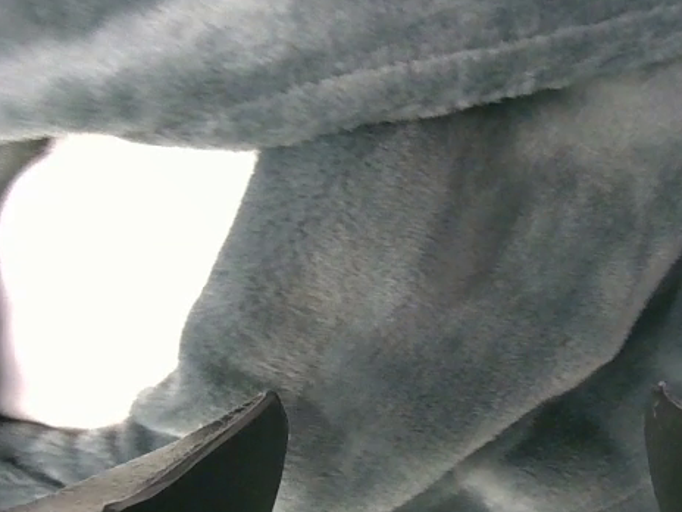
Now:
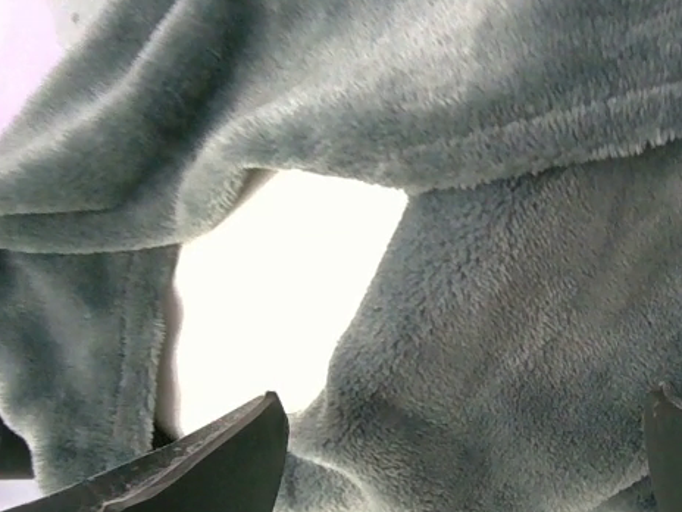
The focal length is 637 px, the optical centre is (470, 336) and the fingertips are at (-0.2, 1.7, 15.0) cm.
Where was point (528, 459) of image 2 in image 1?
[384, 424]
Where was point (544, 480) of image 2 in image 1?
[401, 443]
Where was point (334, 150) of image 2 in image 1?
[162, 110]
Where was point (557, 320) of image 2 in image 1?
[405, 283]
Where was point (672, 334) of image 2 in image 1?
[517, 299]
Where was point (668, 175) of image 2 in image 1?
[501, 146]
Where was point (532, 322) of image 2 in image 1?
[380, 286]
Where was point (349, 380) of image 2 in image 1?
[198, 345]
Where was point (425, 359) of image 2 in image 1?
[274, 322]
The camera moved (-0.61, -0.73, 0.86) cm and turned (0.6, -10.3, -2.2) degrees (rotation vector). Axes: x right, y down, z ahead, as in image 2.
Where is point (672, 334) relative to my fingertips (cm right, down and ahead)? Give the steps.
Same point in image 1: (517, 299)
Lens distortion: small
With the camera's turn undone = (517, 299) rotated by (-0.6, 10.3, 2.2) degrees = (636, 309)
Disparity in x = 636 - 672 = -36 px
Pixels from centre = 636 - 470 = 166 px
Depth = (focal length * move right - pixels from centre * move ahead) / disparity = (637 * (-0.61) - 166 * 0.86) / (-36) = (-388.57 - 142.76) / (-36) = -531.33 / (-36) = 14.8 cm
Right of the camera = (x - centre x) * depth / focal length = (672 - 470) * 14.8 / 637 = 4.7 cm
Down from the camera = (y - centre y) * depth / focal length = (334 - 336) * 14.8 / 637 = 0.0 cm
From the fingertips = (right, down, depth) - fingertips = (4.7, 0.0, 14.8) - (-0.2, 1.7, 15.0) = (4.9, -1.7, -0.2) cm
If I closed now, would that point be between the fingertips? maybe
